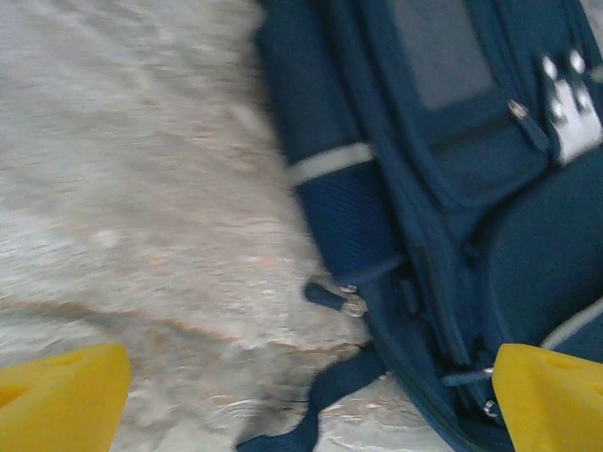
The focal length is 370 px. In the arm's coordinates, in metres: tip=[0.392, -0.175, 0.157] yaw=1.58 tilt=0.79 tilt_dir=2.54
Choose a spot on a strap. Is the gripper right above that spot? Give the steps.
Strap: at (321, 396)
Going straight down, the gripper lands at: (185, 319)
Gap right in the picture ≈ 0.091 m
Gap up in the picture ≈ -0.053 m
Picture right, in the arm's axes = (cos(yaw), sin(yaw)) = (cos(1.58), sin(1.58)) = (-0.009, 1.000)
Picture up, in the arm's axes = (-sin(yaw), cos(yaw)) = (-1.000, -0.009)
Move = gap right × picture right + gap up × picture up = 0.091 × (-0.009, 1.000) + (-0.053) × (-1.000, -0.009) = (0.052, 0.091) m
Goal = tip + move = (0.392, -0.175) + (0.052, 0.091) = (0.444, -0.084) m
Distance to move = √(0.052² + 0.091²) = 0.105 m
Lined up (within 0.02 m)? 0.105 ≥ 0.02, so no
